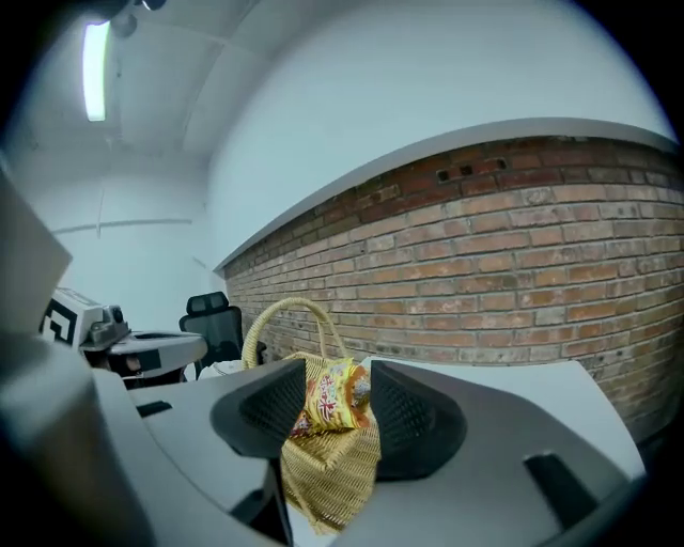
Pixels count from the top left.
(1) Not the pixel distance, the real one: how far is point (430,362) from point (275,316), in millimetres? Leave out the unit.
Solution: 989
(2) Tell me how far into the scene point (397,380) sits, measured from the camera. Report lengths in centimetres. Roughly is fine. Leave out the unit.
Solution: 7
